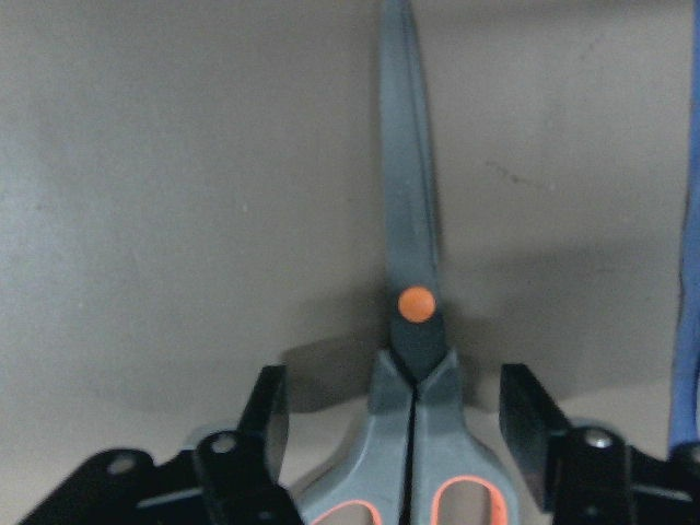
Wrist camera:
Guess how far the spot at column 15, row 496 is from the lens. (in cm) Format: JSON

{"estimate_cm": 16.6}

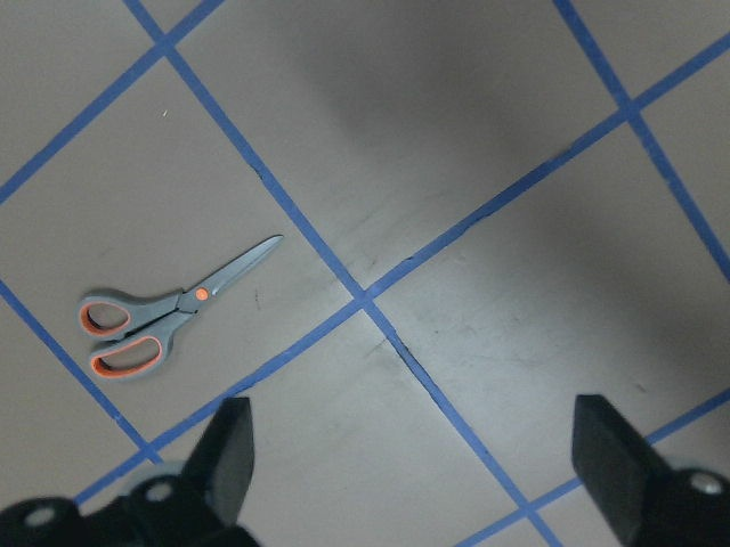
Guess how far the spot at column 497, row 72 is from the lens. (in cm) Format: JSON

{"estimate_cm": 38.1}

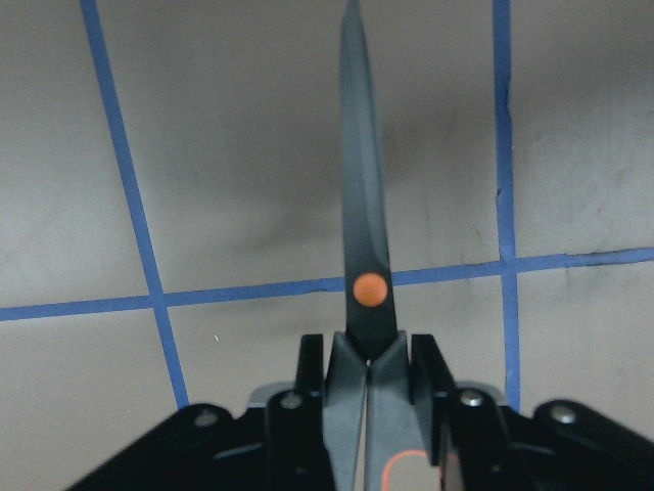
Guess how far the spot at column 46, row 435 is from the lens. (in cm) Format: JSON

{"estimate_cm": 37.0}

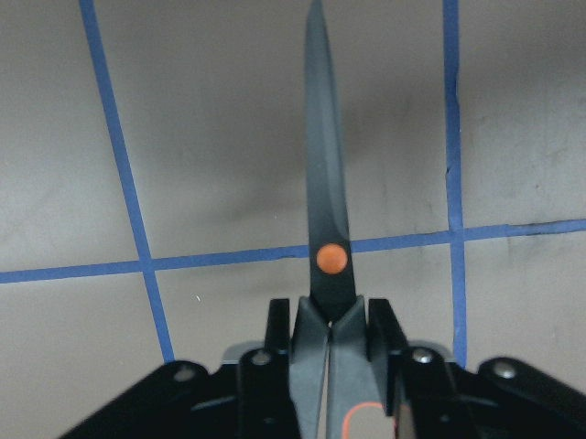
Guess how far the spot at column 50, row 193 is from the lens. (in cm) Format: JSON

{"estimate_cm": 32.6}

